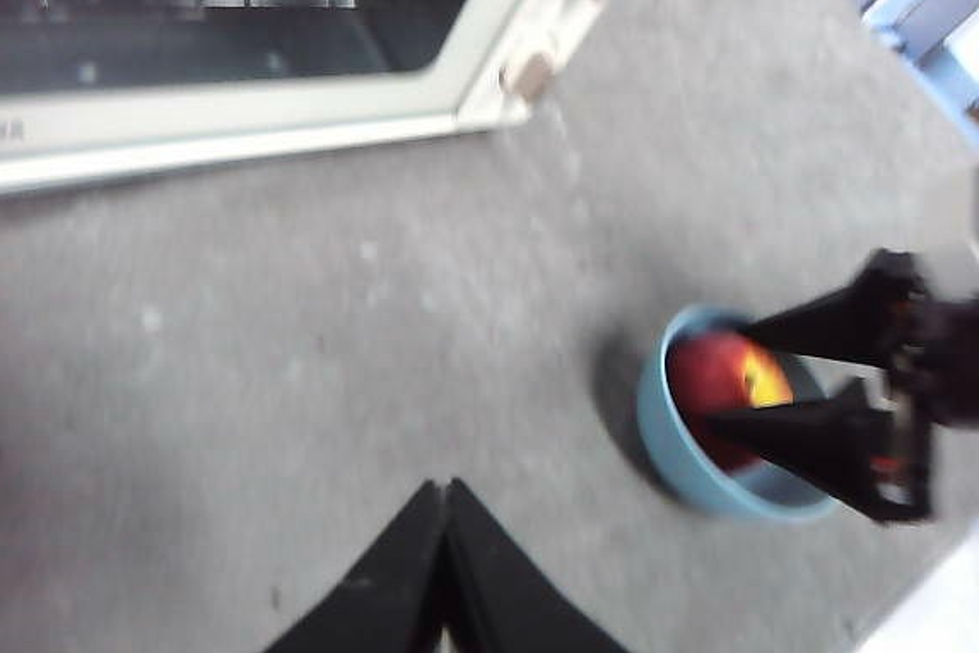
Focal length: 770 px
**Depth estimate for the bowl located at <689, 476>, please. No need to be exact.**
About 401 mm

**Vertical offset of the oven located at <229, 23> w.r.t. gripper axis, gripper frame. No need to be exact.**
Up 71 mm

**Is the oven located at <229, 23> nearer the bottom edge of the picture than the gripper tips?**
No

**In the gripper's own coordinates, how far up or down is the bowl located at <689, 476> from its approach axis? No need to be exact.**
Down 148 mm

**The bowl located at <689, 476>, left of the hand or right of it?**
Right

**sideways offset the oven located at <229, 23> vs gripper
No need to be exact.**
Left 93 mm

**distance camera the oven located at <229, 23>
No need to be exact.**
About 333 mm

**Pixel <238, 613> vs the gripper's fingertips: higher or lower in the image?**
Lower

